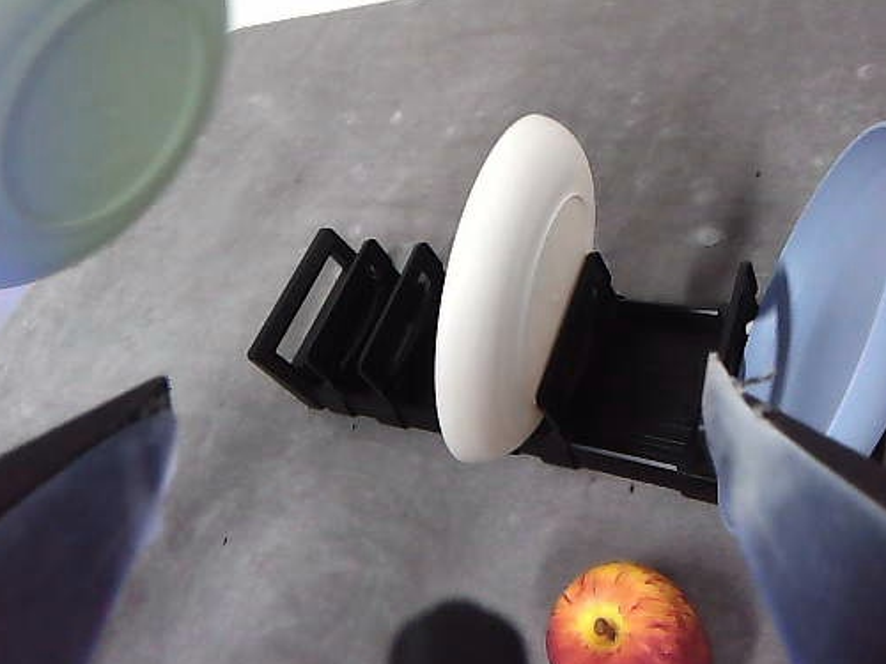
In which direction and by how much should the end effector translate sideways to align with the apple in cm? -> 8.1 centimetres right
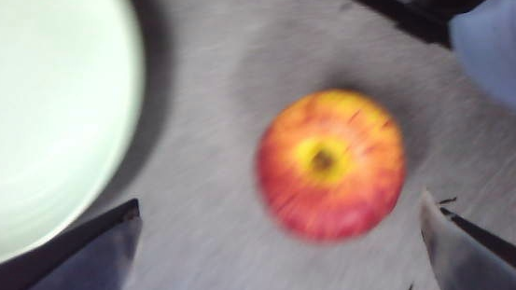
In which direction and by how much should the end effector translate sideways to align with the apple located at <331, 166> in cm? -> 2.1 centimetres right
